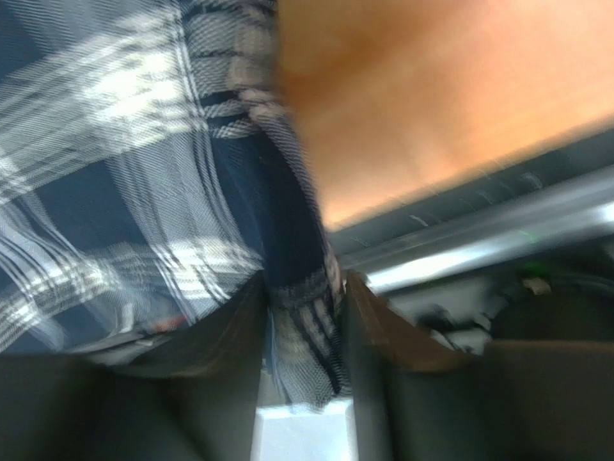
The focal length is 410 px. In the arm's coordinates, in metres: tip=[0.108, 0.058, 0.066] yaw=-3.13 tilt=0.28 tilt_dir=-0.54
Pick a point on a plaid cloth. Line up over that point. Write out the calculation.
Plaid cloth: at (107, 187)
Where the gripper would land: (303, 276)
Error right in the image ~ -0.113 m
Error up in the image ~ -0.010 m (measured parallel to the ground, though from here the point appears above the landing spot)
Image right, in the arm's axes = (cos(yaw), sin(yaw)) = (cos(-3.13), sin(-3.13)) = (-1.000, -0.012)
Image up, in the arm's axes = (-sin(yaw), cos(yaw)) = (0.012, -1.000)
Move = error right * image right + error up * image up = -0.113 * (-1.000, -0.012) + (-0.010) * (0.012, -1.000) = (0.113, 0.011) m
New position = tip + move = (0.108, 0.058) + (0.113, 0.011) = (0.221, 0.069) m
Length of the move = sqrt(0.113**2 + 0.011**2) = 0.114 m
Lined up before moving (within 0.02 m)? 0.114 >= 0.02, so no
